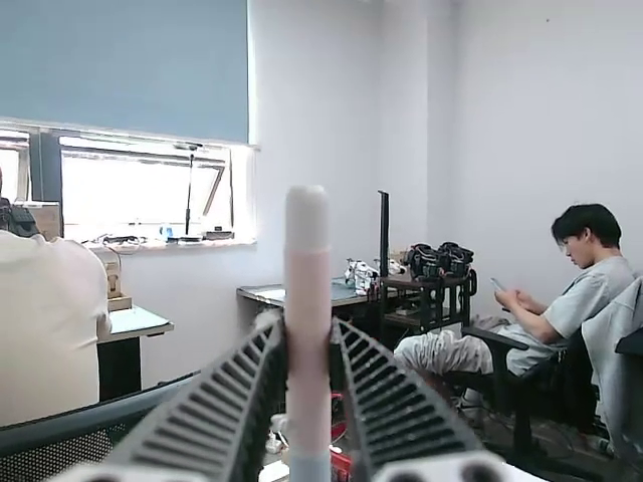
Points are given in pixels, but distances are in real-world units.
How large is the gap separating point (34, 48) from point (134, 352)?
1381 millimetres

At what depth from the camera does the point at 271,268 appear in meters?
2.77

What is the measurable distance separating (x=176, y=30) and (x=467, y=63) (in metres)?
1.90

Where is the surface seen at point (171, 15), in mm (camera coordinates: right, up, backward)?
(-767, 1153, -2310)

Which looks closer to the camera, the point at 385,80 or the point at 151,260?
the point at 151,260

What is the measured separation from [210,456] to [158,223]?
250.1 cm

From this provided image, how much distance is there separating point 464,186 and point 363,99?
0.94m

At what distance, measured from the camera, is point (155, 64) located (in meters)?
2.27

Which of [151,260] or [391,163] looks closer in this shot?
[151,260]

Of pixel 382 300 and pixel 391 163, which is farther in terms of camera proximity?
pixel 391 163

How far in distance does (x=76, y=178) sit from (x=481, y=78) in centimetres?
251.0

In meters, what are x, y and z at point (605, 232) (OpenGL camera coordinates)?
(1.109, 0.040, -1.786)

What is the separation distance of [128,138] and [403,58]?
1.95 metres

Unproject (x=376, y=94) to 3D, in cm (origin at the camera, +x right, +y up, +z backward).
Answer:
(39.1, 107.6, -330.3)

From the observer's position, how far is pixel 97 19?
210.3 cm

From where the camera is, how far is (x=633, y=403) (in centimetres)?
142.7

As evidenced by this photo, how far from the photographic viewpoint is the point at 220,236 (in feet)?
8.64

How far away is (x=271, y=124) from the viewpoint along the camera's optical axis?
278.3 centimetres

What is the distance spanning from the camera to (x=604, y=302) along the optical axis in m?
1.57

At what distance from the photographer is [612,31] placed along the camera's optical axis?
7.974ft

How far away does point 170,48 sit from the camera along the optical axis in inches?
91.15
